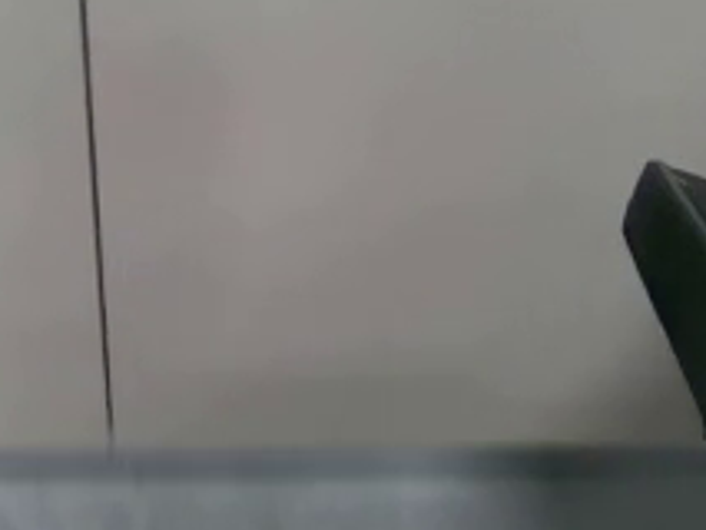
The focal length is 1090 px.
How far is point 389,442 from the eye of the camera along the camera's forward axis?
0.794 metres

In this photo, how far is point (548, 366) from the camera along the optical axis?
75.8cm

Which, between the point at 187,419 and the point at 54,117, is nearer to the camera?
the point at 54,117

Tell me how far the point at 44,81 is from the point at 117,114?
43mm

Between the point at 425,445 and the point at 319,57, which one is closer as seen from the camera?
the point at 319,57

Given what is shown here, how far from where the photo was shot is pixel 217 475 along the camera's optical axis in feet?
2.919

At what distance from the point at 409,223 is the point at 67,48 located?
226 millimetres

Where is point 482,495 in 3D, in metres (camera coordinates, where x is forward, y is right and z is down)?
(0.919, 0.100, 0.187)

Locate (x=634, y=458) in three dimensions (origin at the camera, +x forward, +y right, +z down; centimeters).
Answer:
(95.2, 22.5, 15.9)

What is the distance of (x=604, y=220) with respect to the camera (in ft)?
2.184

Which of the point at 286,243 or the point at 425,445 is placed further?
the point at 425,445

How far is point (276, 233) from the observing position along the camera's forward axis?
0.637 metres

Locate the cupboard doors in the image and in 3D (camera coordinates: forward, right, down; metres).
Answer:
[425,41], at (0.558, 0.034, -0.112)

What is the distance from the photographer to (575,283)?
705 mm

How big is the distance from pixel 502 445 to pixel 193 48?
40.9 cm

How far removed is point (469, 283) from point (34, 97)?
0.959 feet

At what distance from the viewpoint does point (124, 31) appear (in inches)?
20.56

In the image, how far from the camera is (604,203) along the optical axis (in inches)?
25.88
